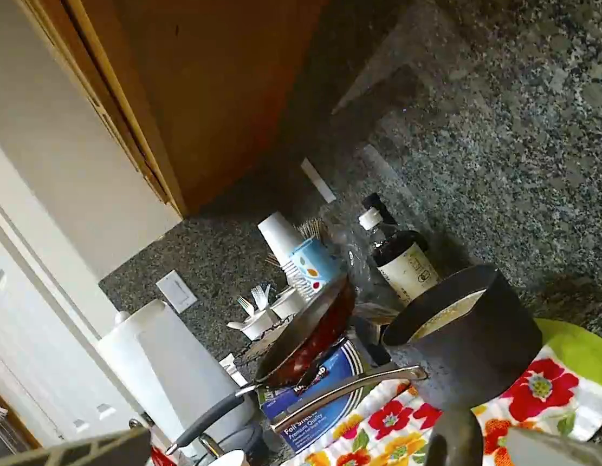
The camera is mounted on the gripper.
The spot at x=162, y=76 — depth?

Approximately 55.6 centimetres.

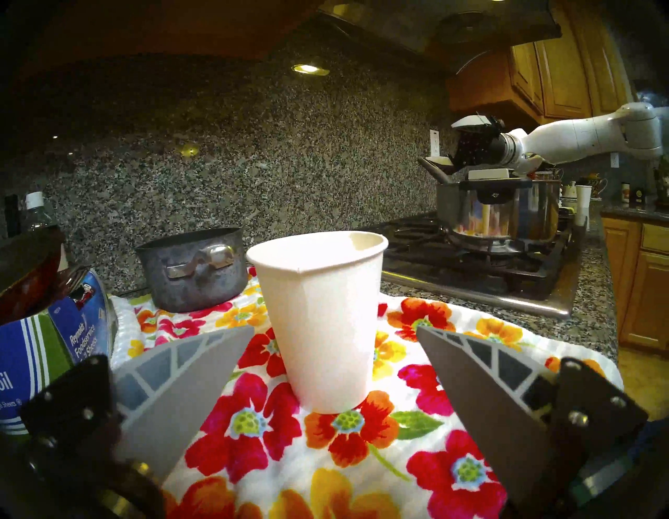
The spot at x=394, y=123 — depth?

Approximately 83.8 centimetres.

